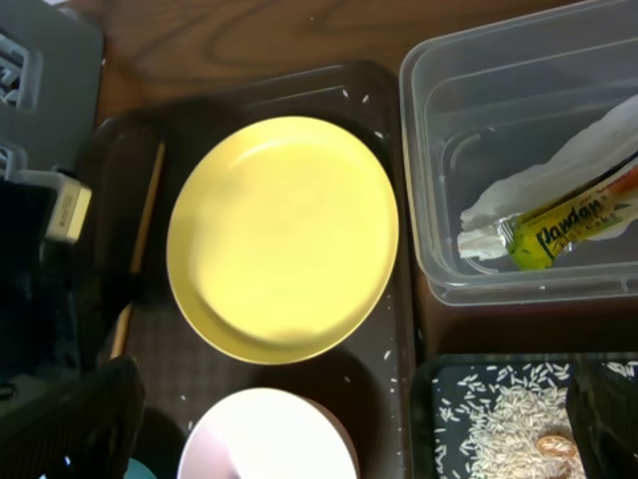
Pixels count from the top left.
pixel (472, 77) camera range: 242 mm
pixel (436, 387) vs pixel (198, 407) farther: pixel (198, 407)
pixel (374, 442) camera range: 285 mm
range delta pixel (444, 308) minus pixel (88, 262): -112 mm
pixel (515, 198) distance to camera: 255 mm
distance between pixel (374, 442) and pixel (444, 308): 101 mm
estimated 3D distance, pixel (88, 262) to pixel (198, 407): 170 mm
